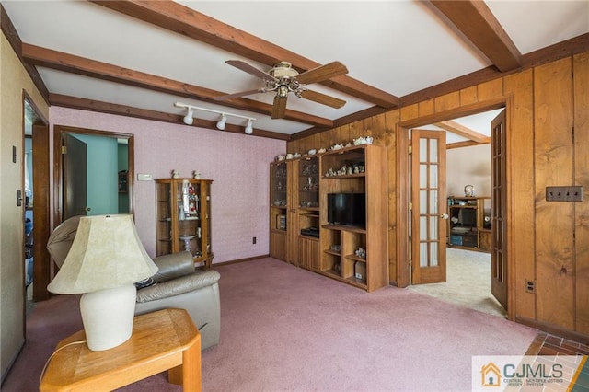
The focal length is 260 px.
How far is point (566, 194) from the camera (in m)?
2.150
